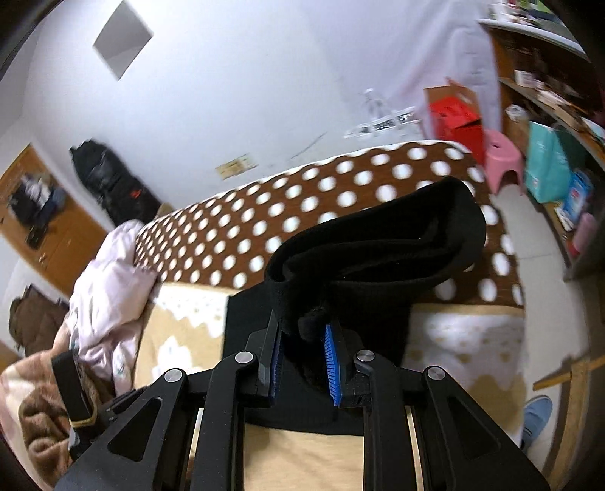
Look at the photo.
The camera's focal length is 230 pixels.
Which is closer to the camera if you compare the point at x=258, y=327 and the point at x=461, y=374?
the point at x=461, y=374
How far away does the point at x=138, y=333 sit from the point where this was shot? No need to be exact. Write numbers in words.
eighteen inches
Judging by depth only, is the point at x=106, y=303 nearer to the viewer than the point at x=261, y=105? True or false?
true
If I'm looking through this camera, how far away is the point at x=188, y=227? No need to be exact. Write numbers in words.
twenty-one inches
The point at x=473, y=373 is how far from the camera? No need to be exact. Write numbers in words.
seven inches
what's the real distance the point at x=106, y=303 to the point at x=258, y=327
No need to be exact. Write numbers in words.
fifteen inches
